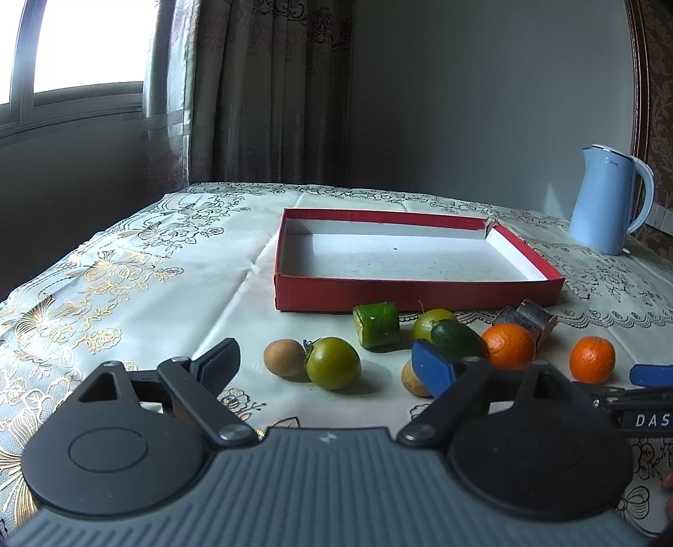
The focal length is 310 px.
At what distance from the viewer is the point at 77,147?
1.840 ft

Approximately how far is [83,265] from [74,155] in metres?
0.506

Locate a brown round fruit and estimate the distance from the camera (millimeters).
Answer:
[284, 358], 187 millimeters

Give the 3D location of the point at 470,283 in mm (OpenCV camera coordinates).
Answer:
(126, 15, 257)

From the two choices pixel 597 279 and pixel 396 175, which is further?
pixel 396 175

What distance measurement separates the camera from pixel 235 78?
2.242 feet

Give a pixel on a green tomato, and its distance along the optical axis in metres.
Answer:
(332, 362), 0.178 metres

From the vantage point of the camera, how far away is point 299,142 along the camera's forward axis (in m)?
1.026

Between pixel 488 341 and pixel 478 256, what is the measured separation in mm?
233

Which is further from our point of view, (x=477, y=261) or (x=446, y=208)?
(x=446, y=208)

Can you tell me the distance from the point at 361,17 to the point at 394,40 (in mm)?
199

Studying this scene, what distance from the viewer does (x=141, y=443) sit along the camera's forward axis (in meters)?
0.050

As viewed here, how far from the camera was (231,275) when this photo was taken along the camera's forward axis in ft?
1.021

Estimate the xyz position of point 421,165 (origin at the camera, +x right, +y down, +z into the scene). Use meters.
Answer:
(0.398, -0.427, 1.246)

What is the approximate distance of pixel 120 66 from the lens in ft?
1.959

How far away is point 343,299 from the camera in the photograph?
256mm

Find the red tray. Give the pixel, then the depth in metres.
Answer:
[417, 293], 0.257 metres

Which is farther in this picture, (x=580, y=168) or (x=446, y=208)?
(x=580, y=168)

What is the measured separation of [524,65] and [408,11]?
0.550 metres

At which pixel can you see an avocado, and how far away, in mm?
[457,339], 184 mm

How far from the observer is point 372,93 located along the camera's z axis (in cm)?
122.4
